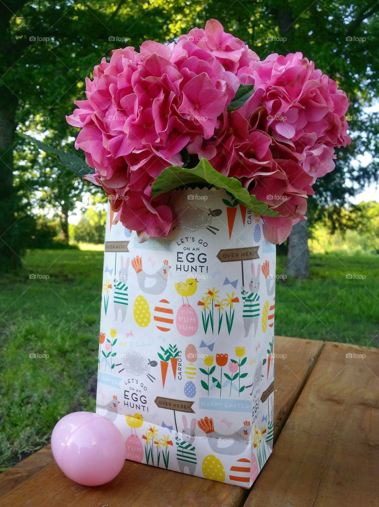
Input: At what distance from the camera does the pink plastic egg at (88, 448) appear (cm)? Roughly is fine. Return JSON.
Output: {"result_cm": 54}
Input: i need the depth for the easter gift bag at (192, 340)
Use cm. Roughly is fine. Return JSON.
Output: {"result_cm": 57}
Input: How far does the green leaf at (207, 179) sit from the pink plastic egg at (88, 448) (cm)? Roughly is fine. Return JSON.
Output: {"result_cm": 22}
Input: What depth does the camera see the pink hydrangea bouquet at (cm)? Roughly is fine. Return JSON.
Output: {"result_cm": 52}
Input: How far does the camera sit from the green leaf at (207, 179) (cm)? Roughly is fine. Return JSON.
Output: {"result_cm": 51}
